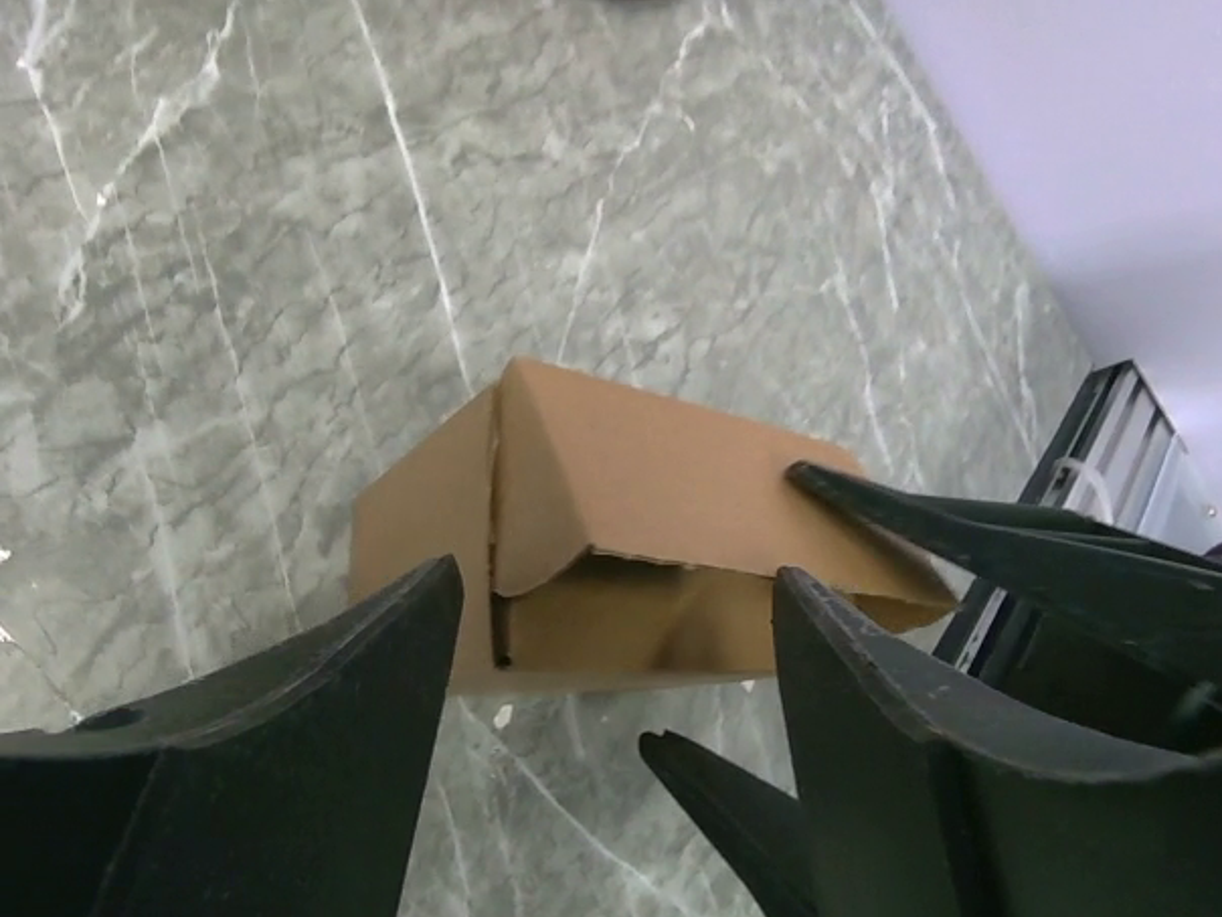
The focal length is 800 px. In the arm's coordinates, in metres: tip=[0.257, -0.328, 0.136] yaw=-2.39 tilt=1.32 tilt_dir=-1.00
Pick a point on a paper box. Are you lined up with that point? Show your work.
Paper box: at (609, 531)
Spot straight below the gripper: (613, 581)
Gap right in the image ≈ -0.004 m
Gap up in the image ≈ 0.007 m
Image right, in the arm's axes = (cos(yaw), sin(yaw)) = (cos(-2.39), sin(-2.39)) = (-0.731, -0.683)
Image up, in the arm's axes = (-sin(yaw), cos(yaw)) = (0.683, -0.731)
Move = gap right * image right + gap up * image up = -0.004 * (-0.731, -0.683) + 0.007 * (0.683, -0.731) = (0.008, -0.002) m
New position = tip + move = (0.257, -0.328) + (0.008, -0.002) = (0.265, -0.330) m
Distance to move = sqrt(0.008^2 + (-0.002)^2) = 0.008 m
Lined up (within 0.02 m)? 0.008 < 0.02, so yes
